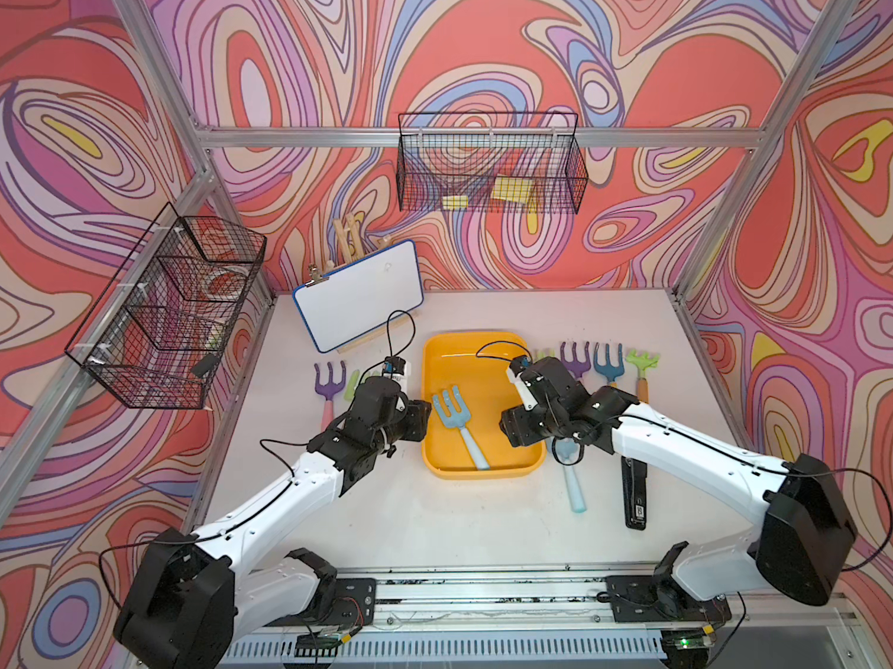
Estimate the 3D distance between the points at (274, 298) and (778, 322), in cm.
124.3
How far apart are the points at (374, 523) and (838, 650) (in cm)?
81.2
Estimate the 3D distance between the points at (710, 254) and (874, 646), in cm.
83.6
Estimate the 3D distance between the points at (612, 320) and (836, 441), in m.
0.532
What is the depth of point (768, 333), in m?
0.918
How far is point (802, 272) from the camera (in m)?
0.828
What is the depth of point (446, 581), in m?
0.782
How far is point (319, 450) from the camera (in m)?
0.589
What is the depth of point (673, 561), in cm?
66.5
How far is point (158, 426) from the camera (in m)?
0.822
